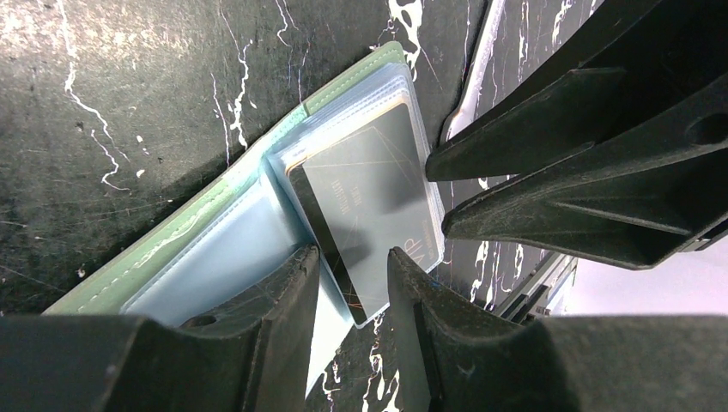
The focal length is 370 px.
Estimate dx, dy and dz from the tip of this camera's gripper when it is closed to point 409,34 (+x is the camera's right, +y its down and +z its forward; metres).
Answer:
(0.027, -0.102, 0.028)

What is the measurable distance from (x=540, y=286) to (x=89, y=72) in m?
0.541

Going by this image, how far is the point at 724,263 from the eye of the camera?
1.700 feet

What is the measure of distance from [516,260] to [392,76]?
0.310 meters

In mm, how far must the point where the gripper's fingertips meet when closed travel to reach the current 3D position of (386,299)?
37

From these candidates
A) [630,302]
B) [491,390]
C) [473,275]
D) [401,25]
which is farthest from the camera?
[630,302]

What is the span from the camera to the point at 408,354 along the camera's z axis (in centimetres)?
8.8

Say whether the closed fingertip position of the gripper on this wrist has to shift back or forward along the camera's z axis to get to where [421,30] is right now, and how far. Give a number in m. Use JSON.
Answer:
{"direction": "forward", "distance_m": 0.035}

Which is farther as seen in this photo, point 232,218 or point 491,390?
point 232,218

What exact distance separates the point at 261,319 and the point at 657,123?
118 millimetres

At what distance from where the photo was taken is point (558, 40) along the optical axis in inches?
14.03

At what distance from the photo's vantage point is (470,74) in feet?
0.742

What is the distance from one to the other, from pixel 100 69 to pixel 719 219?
183 millimetres

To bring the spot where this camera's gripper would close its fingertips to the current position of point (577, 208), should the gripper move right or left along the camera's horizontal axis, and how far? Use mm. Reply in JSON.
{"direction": "right", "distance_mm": 76}

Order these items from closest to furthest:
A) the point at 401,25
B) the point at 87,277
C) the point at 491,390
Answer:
the point at 491,390, the point at 87,277, the point at 401,25

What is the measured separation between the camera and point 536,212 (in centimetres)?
12.9

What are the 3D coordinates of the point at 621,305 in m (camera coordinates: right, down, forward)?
(0.448, 0.162, 0.621)

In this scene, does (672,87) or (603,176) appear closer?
(603,176)

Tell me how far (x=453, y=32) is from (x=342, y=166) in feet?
0.421

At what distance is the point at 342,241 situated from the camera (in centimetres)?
14.5

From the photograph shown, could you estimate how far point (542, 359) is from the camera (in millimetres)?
33

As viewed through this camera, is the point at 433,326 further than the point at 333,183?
No

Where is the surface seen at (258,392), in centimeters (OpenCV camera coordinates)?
(-1.6, 3.0, 6.1)

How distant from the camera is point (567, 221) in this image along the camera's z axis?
0.134 m

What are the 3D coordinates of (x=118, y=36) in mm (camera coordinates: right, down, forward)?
(-59, -43, 91)

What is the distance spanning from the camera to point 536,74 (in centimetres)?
14.1

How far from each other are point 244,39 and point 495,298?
0.329 meters
